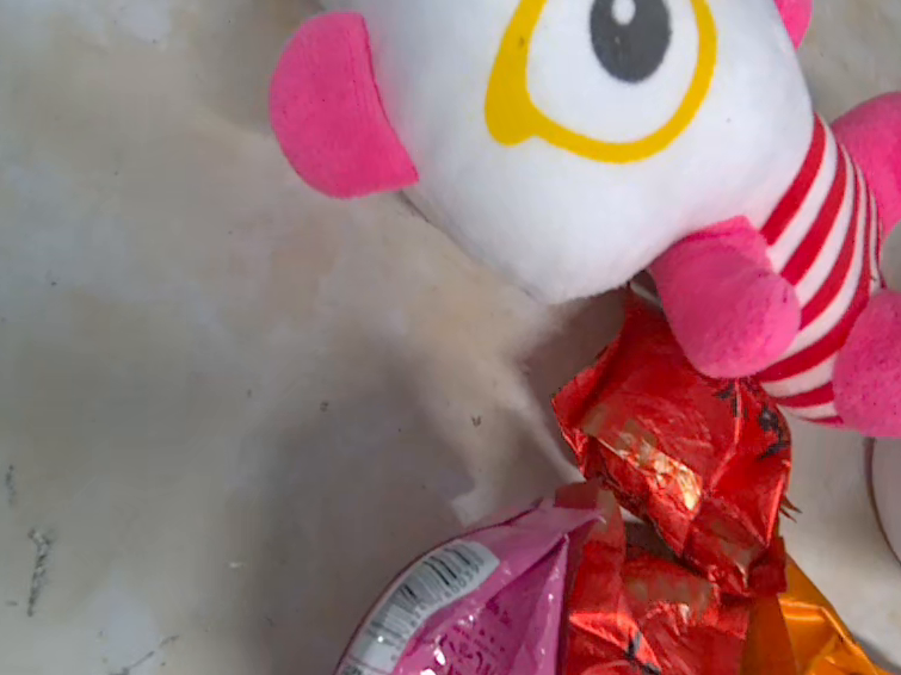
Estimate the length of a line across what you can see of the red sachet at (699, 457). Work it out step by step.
Physical size ~ 6.8 cm
Opposite edges: (584, 372), (779, 516)
Size in the image = sqrt((779 - 584)**2 + (516 - 372)**2) = 242 px
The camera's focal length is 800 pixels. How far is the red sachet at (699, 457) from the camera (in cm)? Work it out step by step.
Distance = focal length * physical size / size in the image = 800 * 6.8 / 242 = 22.5 cm
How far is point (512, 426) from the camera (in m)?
0.233
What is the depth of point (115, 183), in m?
0.190
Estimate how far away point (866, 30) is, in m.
0.369
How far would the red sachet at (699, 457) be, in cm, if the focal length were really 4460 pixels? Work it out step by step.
Distance = focal length * physical size / size in the image = 4460 * 6.8 / 242 = 125.3 cm
